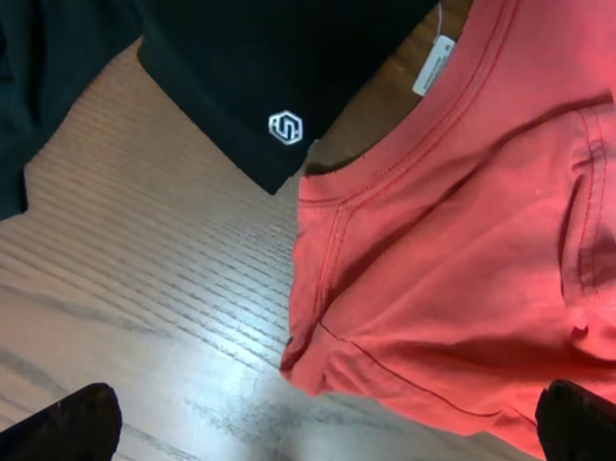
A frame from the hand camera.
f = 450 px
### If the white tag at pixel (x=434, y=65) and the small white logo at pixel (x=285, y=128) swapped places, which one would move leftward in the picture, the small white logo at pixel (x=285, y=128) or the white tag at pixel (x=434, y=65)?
the white tag

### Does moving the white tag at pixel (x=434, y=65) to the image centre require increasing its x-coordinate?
no

